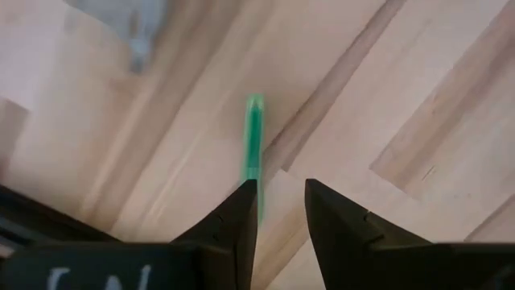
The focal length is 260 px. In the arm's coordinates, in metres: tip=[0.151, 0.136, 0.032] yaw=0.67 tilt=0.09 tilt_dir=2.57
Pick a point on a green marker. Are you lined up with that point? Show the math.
Green marker: at (254, 116)
Spot straight below the gripper: (279, 156)
Error right in the image ≈ -0.015 m
Error up in the image ≈ 0.025 m
Image right, in the arm's axes = (cos(yaw), sin(yaw)) = (cos(0.67), sin(0.67)) = (0.784, 0.621)
Image up, in the arm's axes = (-sin(yaw), cos(yaw)) = (-0.621, 0.784)
Move = error right × image right + error up × image up = -0.015 × (0.784, 0.621) + 0.025 × (-0.621, 0.784) = (-0.027, 0.010) m
Target = tip + move = (0.151, 0.136) + (-0.027, 0.010) = (0.124, 0.146) m
Distance to move = √((-0.027)² + 0.010²) = 0.029 m
Lined up (within 0.02 m)? 0.029 ≥ 0.02, so no
